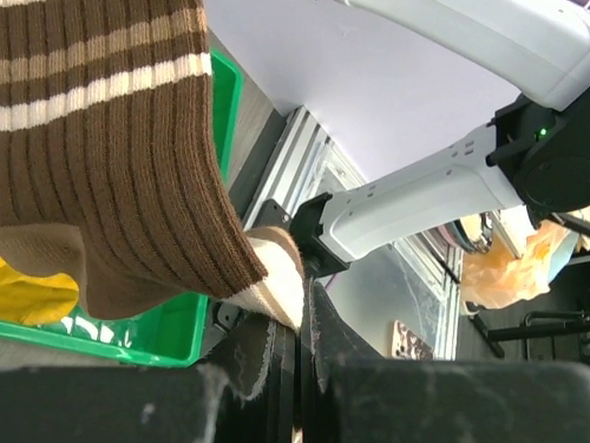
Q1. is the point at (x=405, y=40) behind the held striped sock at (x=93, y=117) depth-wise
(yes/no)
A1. yes

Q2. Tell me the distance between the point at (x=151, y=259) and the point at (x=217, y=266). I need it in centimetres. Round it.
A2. 2

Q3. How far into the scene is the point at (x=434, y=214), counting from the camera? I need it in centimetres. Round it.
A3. 42

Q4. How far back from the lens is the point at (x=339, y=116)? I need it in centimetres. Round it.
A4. 79

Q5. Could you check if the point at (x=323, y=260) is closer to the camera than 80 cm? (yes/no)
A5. yes

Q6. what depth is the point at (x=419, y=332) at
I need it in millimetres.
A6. 887

